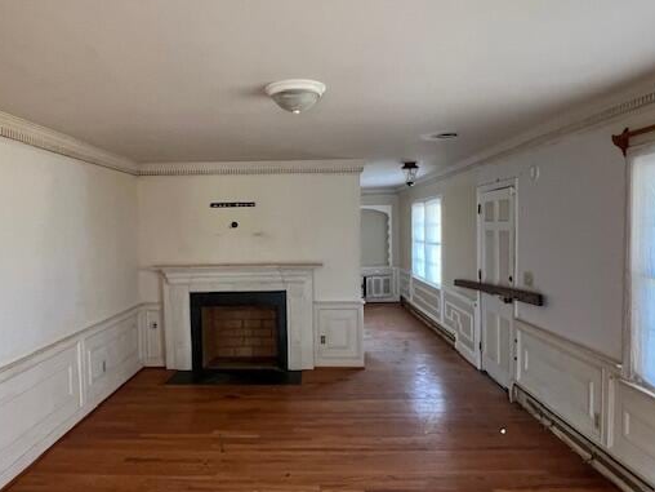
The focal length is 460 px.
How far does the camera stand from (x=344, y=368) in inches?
206

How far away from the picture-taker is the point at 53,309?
3.36 metres

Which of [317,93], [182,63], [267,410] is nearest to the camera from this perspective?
[182,63]

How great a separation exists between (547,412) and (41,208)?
4.14 m

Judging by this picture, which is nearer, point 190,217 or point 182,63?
point 182,63

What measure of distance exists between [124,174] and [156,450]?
2.88 metres

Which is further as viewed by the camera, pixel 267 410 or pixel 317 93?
pixel 267 410

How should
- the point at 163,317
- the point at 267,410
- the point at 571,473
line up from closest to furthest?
1. the point at 571,473
2. the point at 267,410
3. the point at 163,317

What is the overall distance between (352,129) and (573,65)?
5.36 feet

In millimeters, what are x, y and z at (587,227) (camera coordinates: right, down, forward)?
(1735, -121, 3182)

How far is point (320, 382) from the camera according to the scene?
15.6 feet

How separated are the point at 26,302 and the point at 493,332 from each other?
4.20m

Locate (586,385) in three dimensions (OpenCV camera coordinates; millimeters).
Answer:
(1727, 935, 3177)

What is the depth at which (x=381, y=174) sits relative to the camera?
678 centimetres

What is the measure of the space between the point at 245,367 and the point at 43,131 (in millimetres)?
3230

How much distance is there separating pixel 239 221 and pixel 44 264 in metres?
2.29

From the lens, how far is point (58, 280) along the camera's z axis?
3.43 metres

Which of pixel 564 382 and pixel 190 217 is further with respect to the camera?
pixel 190 217

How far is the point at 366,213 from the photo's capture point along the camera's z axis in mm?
9856

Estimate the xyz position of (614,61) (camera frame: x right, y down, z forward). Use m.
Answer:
(1.34, -0.86, 2.23)

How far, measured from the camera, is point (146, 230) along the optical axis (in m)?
5.20

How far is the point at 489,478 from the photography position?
2.95 meters

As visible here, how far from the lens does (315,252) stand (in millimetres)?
5301
